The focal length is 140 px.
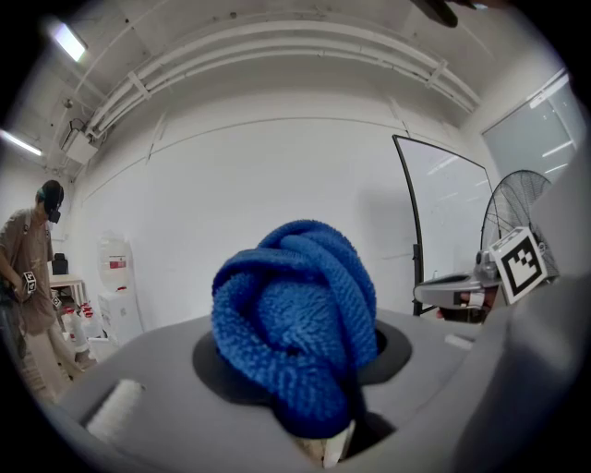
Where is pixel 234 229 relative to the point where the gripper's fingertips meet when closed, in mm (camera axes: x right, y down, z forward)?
(-393, -87, 689)

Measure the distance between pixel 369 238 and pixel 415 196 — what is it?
0.364 meters

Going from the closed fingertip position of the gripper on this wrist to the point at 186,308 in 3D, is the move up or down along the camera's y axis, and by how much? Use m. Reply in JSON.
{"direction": "down", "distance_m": 0.450}

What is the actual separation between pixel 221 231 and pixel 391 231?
1.082 metres

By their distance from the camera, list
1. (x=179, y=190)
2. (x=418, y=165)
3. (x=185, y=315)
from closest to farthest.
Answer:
(x=418, y=165)
(x=185, y=315)
(x=179, y=190)

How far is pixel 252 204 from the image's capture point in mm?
816

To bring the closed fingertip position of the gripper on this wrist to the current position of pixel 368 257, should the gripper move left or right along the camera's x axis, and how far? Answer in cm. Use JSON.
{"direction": "right", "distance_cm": 42.8}

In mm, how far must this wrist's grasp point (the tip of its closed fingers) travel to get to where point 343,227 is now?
753

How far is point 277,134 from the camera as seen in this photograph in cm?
86.8

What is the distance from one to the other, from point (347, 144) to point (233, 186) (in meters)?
0.847

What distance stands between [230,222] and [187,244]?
34.8 cm

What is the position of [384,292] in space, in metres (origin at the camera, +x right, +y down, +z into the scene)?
(0.557, 0.367, 0.768)

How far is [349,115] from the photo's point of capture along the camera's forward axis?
35.29 inches

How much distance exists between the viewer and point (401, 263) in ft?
2.579

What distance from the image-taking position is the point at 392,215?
0.817m

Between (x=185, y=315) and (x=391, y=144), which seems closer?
(x=185, y=315)

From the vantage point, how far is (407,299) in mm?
761

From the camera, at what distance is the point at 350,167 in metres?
0.846

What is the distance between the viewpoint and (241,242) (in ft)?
2.599

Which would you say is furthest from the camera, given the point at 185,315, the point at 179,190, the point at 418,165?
the point at 179,190

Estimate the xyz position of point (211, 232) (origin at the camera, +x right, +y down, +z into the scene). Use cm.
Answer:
(-54.0, -1.7, 79.6)

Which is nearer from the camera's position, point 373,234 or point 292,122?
point 373,234

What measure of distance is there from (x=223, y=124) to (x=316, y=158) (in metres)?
0.842

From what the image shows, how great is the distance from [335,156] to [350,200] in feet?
1.082

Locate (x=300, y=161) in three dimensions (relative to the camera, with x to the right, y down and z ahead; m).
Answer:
(0.020, -0.485, 0.847)

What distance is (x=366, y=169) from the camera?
0.847 metres
